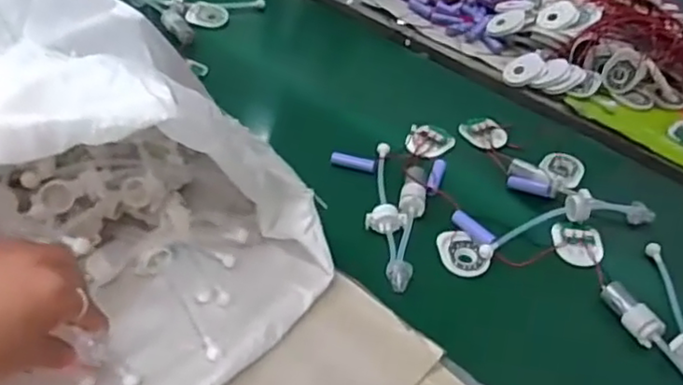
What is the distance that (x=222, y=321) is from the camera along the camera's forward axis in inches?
21.95

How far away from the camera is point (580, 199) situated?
0.65m

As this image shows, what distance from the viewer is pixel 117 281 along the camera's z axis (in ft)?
1.92

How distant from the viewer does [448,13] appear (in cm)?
99.3

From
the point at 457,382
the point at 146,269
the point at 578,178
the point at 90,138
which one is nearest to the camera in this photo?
the point at 90,138

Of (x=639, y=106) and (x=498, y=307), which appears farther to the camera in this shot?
(x=639, y=106)

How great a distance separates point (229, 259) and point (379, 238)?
5.89 inches

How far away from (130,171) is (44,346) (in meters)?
0.23

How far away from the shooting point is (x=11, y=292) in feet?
1.29

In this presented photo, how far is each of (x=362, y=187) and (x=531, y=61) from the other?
36.0 cm

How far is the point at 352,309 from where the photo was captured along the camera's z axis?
56.1 centimetres

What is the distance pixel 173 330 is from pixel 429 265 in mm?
258

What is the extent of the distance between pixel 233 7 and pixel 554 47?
1.661 feet

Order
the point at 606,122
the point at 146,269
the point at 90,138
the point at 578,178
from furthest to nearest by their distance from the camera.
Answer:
the point at 606,122
the point at 578,178
the point at 146,269
the point at 90,138

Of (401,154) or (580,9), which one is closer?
(401,154)

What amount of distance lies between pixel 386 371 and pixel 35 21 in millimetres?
393

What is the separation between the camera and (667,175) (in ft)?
2.49

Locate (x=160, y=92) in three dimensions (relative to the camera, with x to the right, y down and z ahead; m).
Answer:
(-0.119, -0.067, 0.431)

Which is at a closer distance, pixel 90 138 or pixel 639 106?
pixel 90 138

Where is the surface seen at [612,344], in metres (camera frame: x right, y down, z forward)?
(0.256, 0.143, 0.581)

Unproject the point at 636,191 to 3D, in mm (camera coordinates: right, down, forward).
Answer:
(380, -2, 785)

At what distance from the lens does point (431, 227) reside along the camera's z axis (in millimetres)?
661

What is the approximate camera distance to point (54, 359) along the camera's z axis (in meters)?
0.43
